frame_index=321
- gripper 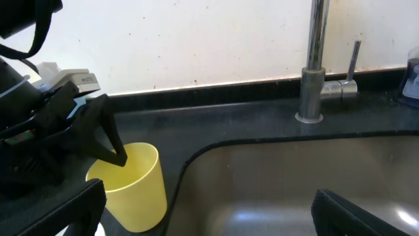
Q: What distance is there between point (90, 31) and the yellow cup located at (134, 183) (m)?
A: Around 0.401 metres.
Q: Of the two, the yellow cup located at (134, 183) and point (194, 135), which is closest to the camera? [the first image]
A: The yellow cup located at (134, 183).
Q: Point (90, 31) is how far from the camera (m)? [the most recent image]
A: Around 0.461 metres.
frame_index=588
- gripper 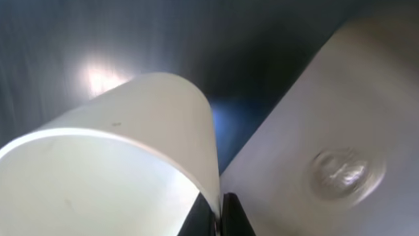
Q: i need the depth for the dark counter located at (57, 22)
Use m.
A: Around 0.237 metres.
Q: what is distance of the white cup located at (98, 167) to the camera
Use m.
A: Around 0.133 metres.
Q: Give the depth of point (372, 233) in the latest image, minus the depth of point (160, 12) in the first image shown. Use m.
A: -0.161 metres.
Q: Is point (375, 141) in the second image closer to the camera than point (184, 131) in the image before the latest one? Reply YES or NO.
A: YES.
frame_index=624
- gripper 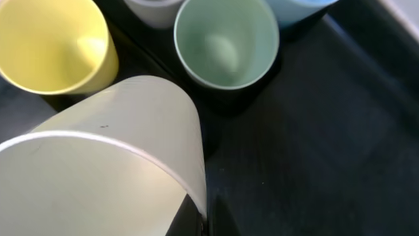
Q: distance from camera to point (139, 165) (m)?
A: Around 0.150 metres.
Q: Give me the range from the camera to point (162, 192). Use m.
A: Around 0.143 metres.
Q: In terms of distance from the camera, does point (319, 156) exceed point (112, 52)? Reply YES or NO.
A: YES.
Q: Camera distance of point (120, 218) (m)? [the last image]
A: Around 0.129 metres.
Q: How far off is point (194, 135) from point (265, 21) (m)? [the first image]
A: Around 0.264 metres.
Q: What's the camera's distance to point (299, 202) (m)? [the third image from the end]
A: Around 0.428 metres.
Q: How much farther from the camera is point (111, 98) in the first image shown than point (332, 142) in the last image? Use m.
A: 0.237 metres.
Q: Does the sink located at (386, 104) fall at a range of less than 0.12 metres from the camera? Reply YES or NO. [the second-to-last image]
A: NO.
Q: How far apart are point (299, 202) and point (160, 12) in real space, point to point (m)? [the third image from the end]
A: Around 0.472 metres.
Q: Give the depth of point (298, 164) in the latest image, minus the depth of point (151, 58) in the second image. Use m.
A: 0.041 metres.
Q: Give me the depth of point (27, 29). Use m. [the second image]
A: Around 0.239 metres.
